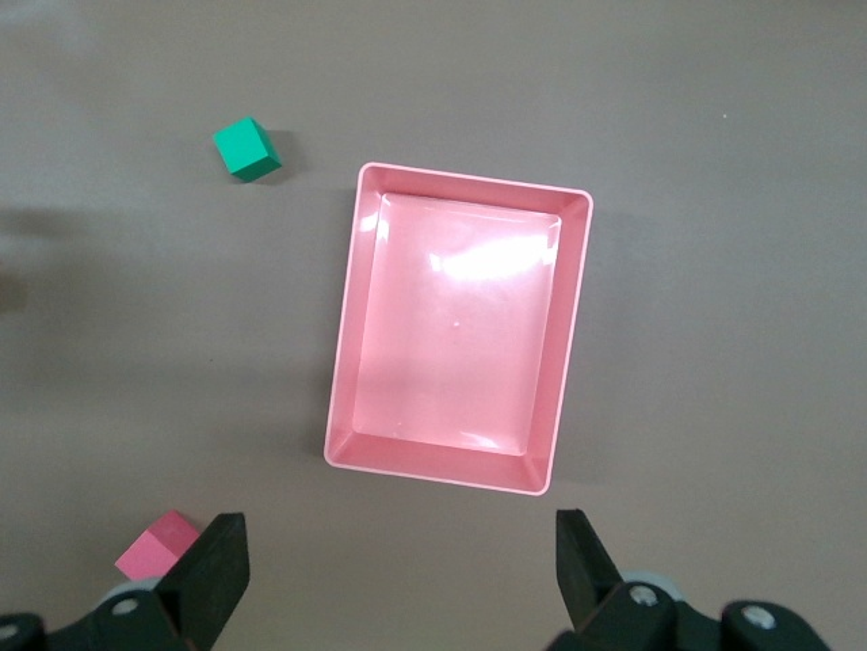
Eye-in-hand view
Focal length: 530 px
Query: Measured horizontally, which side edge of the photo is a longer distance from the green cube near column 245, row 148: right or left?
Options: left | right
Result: right
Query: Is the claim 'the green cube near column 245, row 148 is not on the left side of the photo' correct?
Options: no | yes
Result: no
